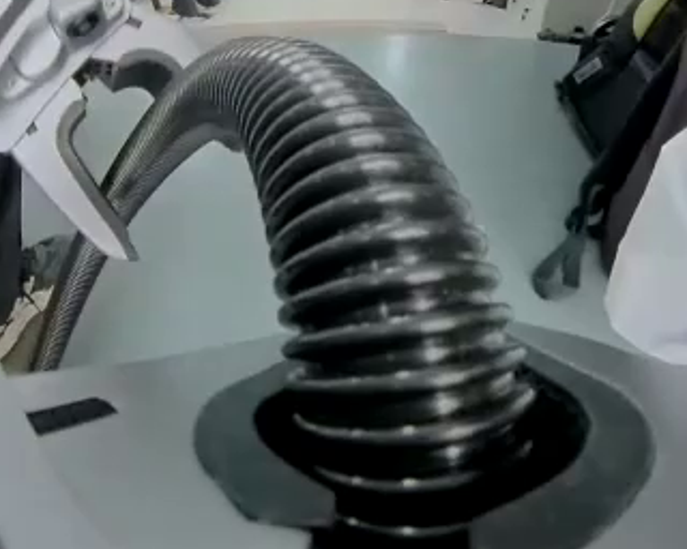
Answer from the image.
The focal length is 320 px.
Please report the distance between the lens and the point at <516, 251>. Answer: 43.2 cm.
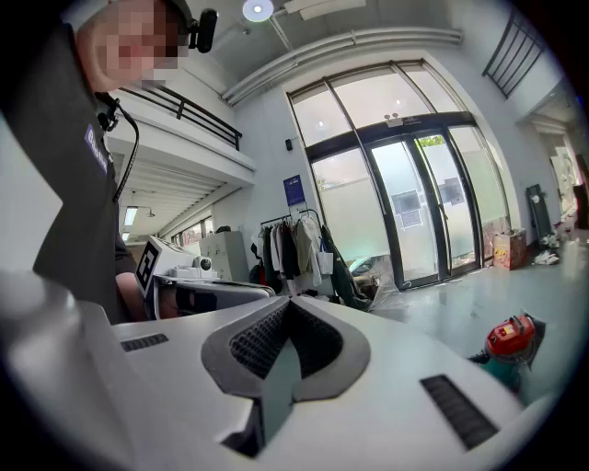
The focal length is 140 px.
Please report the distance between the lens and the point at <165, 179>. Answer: 187.8 cm.
